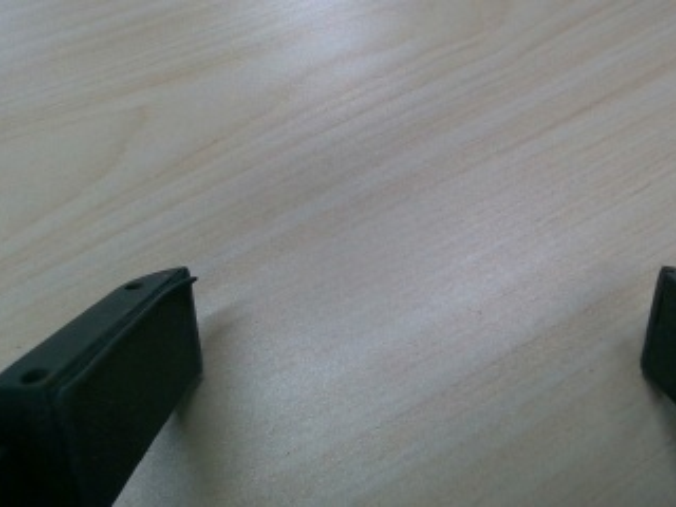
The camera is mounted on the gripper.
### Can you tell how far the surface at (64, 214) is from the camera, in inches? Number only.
4.9

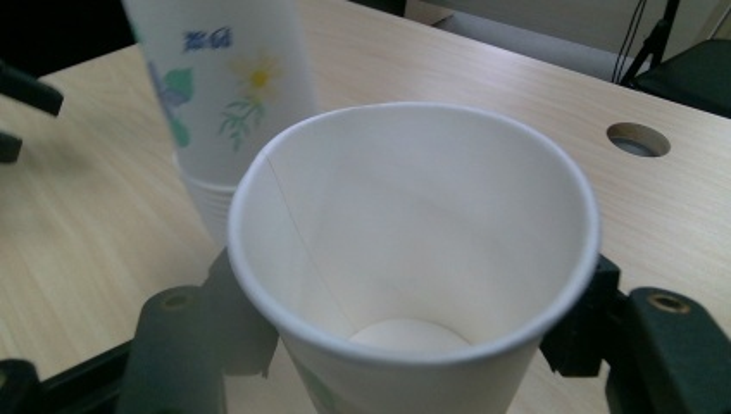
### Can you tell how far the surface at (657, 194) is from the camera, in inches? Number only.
10.9

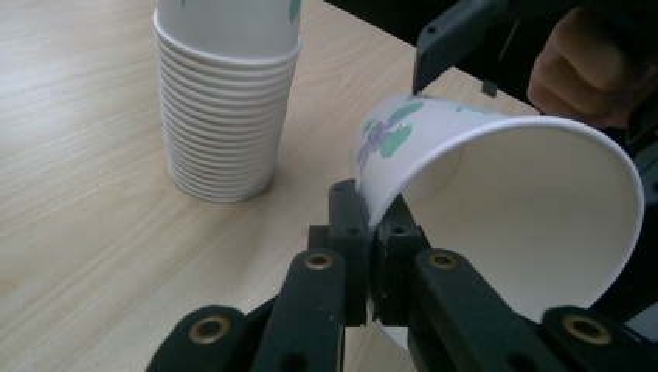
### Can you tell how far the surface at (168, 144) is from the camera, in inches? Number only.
7.9

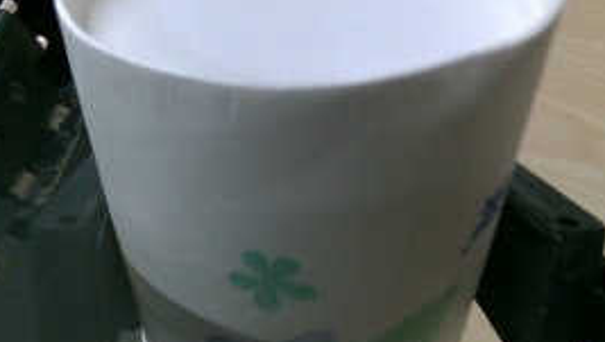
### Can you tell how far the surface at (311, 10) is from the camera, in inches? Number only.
2.6

